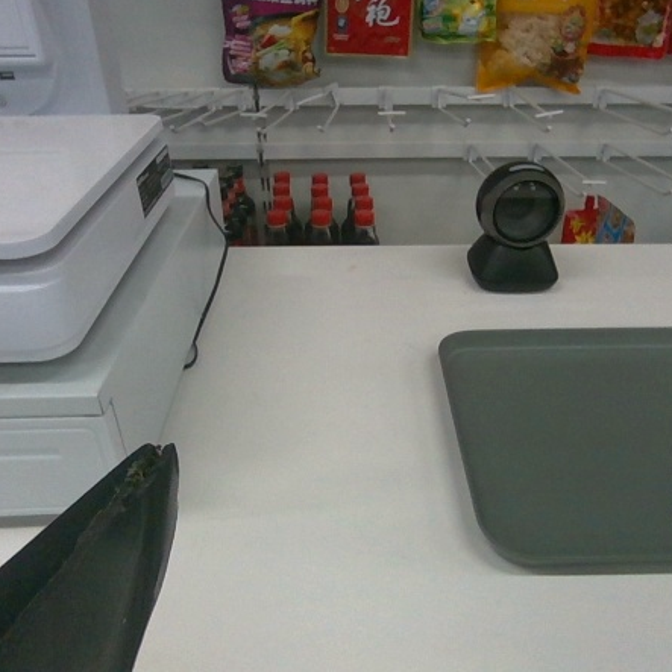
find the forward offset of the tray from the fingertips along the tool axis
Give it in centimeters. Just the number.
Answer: 30.7
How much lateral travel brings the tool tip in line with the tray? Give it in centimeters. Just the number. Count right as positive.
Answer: 15.8
